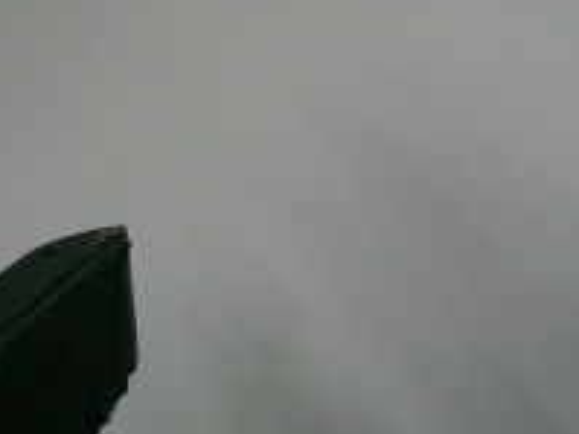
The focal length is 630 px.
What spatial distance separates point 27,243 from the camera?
0.172m

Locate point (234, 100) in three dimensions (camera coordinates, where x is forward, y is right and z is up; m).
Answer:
(0.190, -0.016, 0.034)

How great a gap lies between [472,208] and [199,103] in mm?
87

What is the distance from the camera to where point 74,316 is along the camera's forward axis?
0.076 meters

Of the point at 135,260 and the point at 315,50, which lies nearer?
the point at 135,260

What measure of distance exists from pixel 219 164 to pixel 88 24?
3.23 inches

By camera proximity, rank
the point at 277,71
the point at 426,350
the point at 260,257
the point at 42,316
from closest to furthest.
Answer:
the point at 42,316
the point at 426,350
the point at 260,257
the point at 277,71

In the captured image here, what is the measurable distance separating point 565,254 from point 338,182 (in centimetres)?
6.0

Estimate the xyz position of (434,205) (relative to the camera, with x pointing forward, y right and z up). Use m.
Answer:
(0.157, 0.037, 0.003)

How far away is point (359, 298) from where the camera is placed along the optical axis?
0.481 ft

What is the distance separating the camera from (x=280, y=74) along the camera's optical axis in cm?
19.3

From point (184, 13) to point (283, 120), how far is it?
0.063 metres

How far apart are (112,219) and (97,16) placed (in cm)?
8.7

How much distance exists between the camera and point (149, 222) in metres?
0.170

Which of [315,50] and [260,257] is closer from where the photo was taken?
[260,257]

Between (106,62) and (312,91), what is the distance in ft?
0.227

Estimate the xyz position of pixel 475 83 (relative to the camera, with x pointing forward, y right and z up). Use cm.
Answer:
(17.8, 5.4, 3.9)

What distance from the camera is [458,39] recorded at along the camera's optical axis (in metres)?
0.189

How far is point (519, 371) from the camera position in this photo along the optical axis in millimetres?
130

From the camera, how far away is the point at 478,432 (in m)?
0.125

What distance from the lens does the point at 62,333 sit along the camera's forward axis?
7.4 centimetres

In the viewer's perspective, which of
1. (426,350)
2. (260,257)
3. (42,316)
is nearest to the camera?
(42,316)

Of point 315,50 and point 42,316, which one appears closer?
point 42,316
